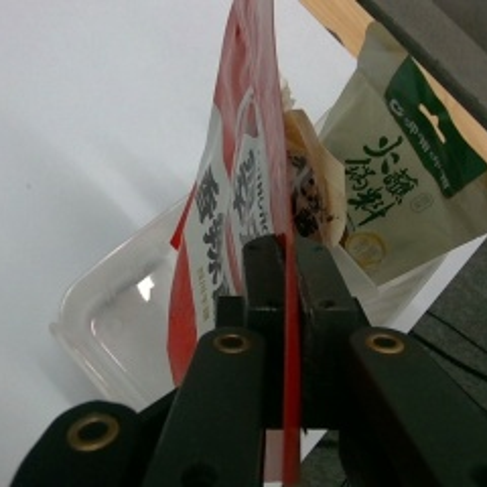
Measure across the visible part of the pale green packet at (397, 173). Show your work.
True size ≈ 12.3 cm
Edges: (347, 84), (442, 252)
Apparent size = √((442 − 347)² + (252 − 84)²) = 193 px
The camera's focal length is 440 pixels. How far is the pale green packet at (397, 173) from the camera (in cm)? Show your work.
Depth = focal length × true size ÷ apparent size = 440 × 12.3 ÷ 193 = 28.0 cm
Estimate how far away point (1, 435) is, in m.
0.267
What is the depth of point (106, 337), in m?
0.301
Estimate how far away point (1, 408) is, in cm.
27.1
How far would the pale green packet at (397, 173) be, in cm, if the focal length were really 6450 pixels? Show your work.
Depth = focal length × true size ÷ apparent size = 6450 × 12.3 ÷ 193 = 411.1 cm
